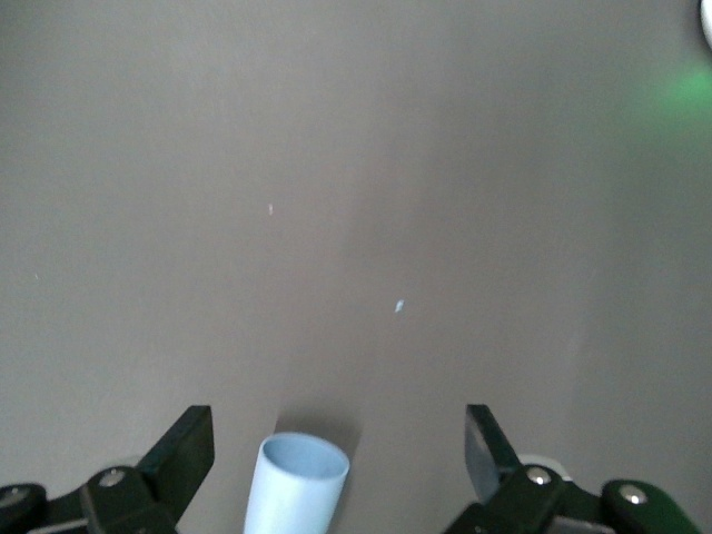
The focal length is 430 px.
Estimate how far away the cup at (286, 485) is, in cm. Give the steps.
True size ≈ 7.2 cm
Endpoints: (252, 479), (339, 496)
Size in pixels = √((339 − 252)² + (496 − 479)²) = 89 px
Depth = focal length × true size / size in pixels = 430 × 7.2 / 89 = 34.8 cm
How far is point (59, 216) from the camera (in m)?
0.38
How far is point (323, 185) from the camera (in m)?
0.42
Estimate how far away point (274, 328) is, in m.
0.41
